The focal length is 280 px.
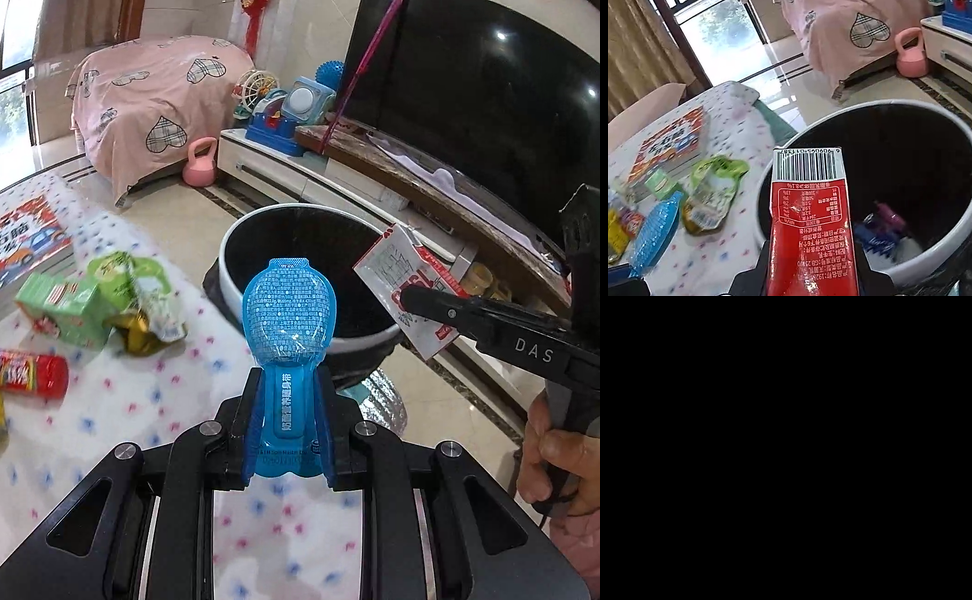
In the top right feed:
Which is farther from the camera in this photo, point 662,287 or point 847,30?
point 847,30

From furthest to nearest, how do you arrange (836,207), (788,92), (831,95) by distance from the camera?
(788,92)
(831,95)
(836,207)

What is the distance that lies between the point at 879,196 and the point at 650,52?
90.24 inches

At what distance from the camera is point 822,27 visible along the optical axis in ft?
4.151

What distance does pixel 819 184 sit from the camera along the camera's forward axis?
4.55 inches

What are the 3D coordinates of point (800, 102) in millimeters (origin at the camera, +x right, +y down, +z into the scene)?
(60, -273, 1651)

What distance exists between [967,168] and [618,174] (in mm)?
663

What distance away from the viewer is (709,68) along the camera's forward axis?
3.449 metres

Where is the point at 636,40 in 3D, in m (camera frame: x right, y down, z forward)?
(-1.290, -0.926, 1.940)

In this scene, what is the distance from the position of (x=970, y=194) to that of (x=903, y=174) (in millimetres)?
133

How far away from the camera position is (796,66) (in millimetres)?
2258

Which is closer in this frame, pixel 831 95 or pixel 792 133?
pixel 792 133

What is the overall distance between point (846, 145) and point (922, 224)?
13.2cm

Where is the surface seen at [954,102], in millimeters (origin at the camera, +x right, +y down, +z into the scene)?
(708, -216, 1044)

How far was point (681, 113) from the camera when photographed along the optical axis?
66.2cm

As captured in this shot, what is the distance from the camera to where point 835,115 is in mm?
300

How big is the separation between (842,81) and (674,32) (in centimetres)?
162.7

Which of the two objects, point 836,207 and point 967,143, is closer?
point 836,207

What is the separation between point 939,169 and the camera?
25.8 centimetres

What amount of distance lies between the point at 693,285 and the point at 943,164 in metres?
0.274

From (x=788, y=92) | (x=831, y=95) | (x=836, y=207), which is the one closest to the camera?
(x=836, y=207)

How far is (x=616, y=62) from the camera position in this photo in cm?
201.9

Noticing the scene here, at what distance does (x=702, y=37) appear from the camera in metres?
3.455
